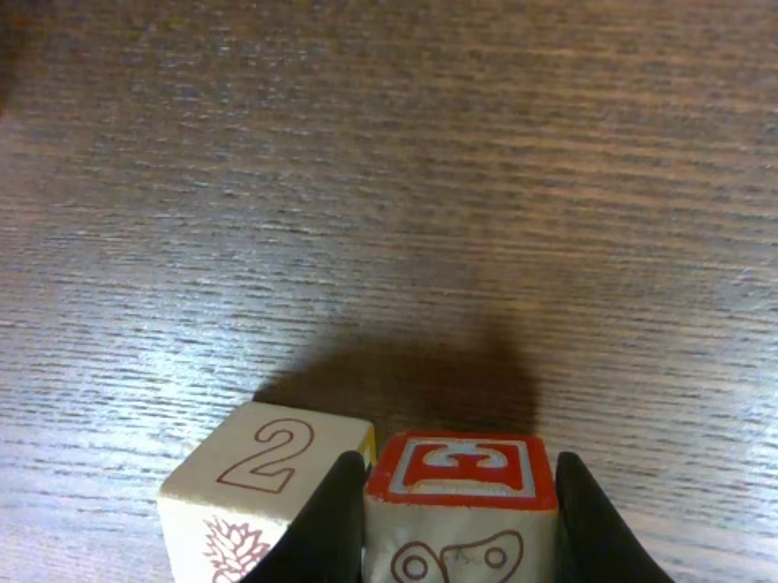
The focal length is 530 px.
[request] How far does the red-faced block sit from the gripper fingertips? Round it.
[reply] 0.02 meters
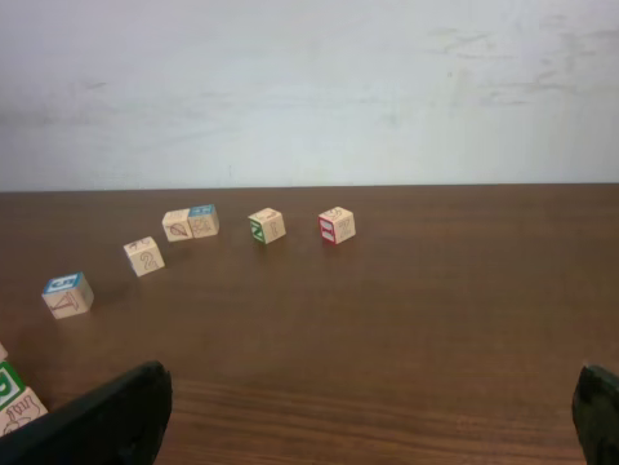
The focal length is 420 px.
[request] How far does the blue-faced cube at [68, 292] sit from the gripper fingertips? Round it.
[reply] 0.42 meters
